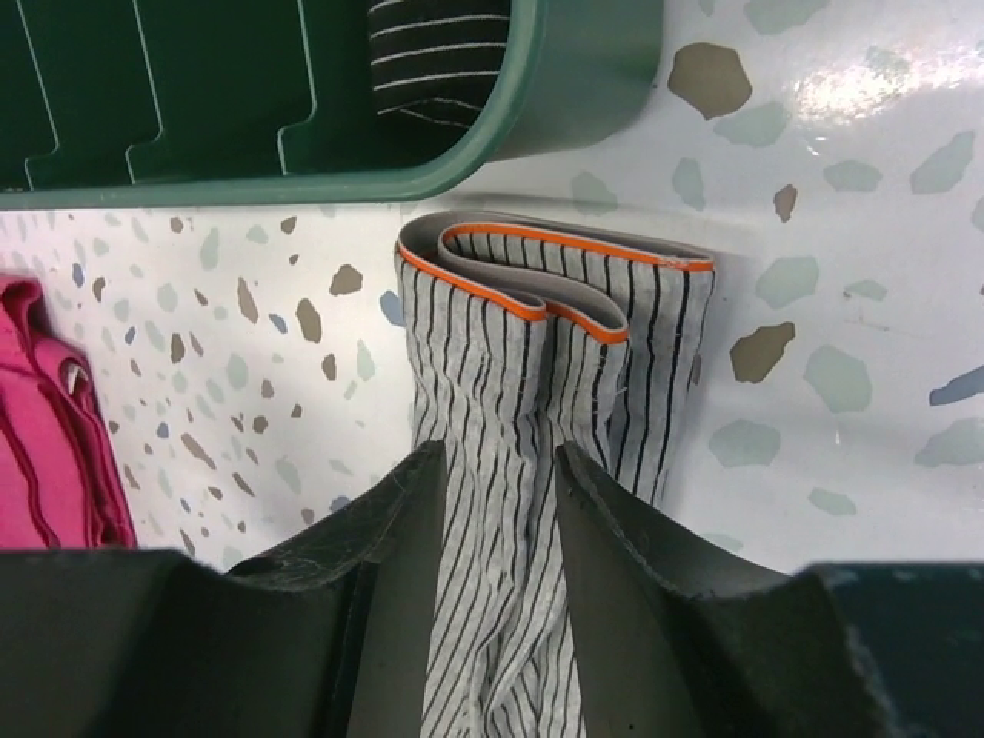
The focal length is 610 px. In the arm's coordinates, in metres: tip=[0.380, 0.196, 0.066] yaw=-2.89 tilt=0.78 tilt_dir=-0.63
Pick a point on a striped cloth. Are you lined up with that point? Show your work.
Striped cloth: at (555, 334)
Going straight down, the gripper lands at: (559, 411)
Offset right in the picture ≈ -0.002 m
Offset up in the picture ≈ 0.023 m
Picture right, in the arm's axes = (cos(yaw), sin(yaw)) = (cos(-2.89), sin(-2.89)) = (-0.969, -0.249)
Picture up, in the arm's axes = (-sin(yaw), cos(yaw)) = (0.249, -0.969)
Move = offset right * picture right + offset up * picture up = -0.002 * (-0.969, -0.249) + 0.023 * (0.249, -0.969) = (0.008, -0.022) m
Target = tip + move = (0.380, 0.196) + (0.008, -0.022) = (0.388, 0.174) m
Length of the move = sqrt(0.008^2 + (-0.022)^2) = 0.023 m
Lined up (within 0.02 m)? 0.023 >= 0.02, so no
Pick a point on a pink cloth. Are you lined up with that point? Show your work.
Pink cloth: at (63, 500)
Going straight down, the gripper lands at: (559, 411)
Offset right in the picture ≈ -0.375 m
Offset up in the picture ≈ -0.140 m
Picture right, in the arm's axes = (cos(yaw), sin(yaw)) = (cos(-2.89), sin(-2.89)) = (-0.969, -0.249)
Picture up, in the arm's axes = (-sin(yaw), cos(yaw)) = (0.249, -0.969)
Move = offset right * picture right + offset up * picture up = -0.375 * (-0.969, -0.249) + (-0.140) * (0.249, -0.969) = (0.329, 0.229) m
Target = tip + move = (0.380, 0.196) + (0.329, 0.229) = (0.709, 0.425) m
Length of the move = sqrt(0.329^2 + 0.229^2) = 0.401 m
Lined up (within 0.02 m)? 0.401 >= 0.02, so no
